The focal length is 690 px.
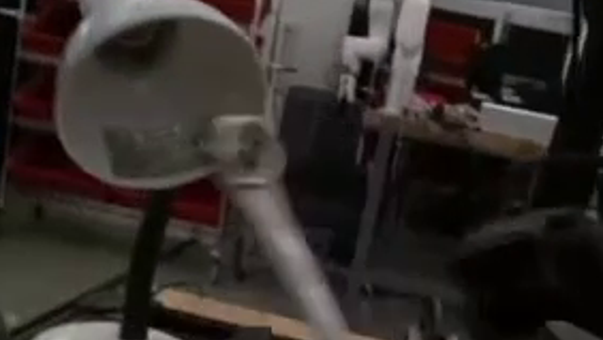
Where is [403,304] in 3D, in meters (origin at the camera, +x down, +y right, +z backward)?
(0.647, 0.489, -3.260)

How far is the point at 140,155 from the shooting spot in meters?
0.477

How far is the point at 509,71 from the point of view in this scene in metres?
3.854

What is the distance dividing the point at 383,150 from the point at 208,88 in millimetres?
2164

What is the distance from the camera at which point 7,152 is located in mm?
3757

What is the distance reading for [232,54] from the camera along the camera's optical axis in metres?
0.452

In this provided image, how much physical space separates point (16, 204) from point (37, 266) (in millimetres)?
839

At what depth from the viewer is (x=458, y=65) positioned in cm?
361.3

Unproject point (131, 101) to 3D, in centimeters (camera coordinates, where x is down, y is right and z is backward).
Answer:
(-4.5, -11.4, -48.3)

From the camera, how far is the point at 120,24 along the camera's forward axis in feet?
1.309

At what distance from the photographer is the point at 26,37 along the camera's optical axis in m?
3.744

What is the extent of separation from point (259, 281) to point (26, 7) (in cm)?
185.2

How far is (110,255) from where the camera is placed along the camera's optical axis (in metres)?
3.505

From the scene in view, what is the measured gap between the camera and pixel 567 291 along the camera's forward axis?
0.273 meters

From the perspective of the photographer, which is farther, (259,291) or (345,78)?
(259,291)

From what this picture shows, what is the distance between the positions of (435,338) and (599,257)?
435 millimetres

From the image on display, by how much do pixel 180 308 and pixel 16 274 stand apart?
8.287 feet

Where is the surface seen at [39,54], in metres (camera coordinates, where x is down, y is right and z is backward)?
(-0.590, -1.352, -3.742)

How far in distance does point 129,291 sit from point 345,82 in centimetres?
215.1
